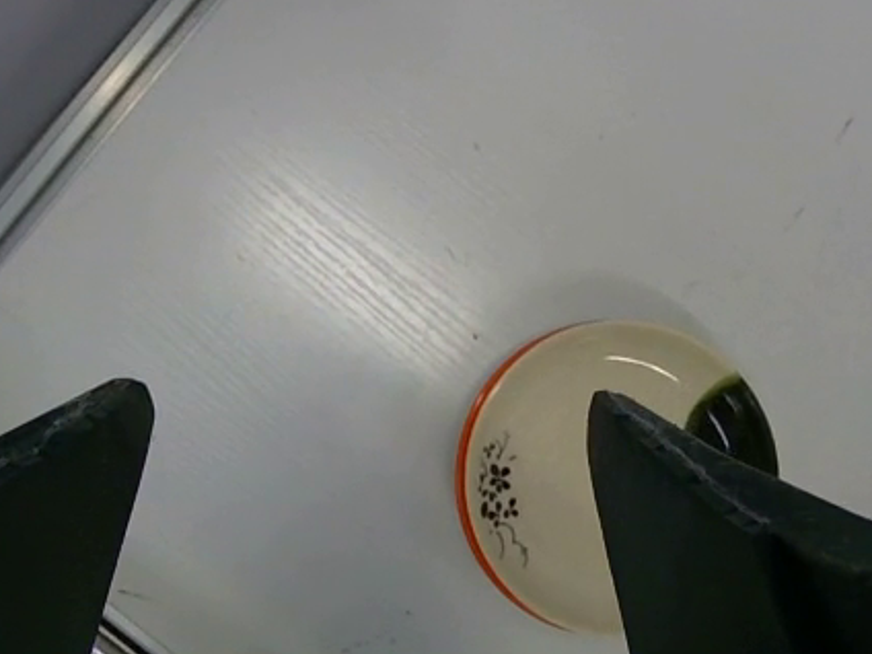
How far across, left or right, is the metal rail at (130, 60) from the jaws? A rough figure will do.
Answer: 14 cm left, more or less.
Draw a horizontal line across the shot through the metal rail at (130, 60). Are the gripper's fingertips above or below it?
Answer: In the shot, the gripper's fingertips are below the metal rail at (130, 60).
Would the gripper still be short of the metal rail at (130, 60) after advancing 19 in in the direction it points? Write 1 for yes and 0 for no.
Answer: 0
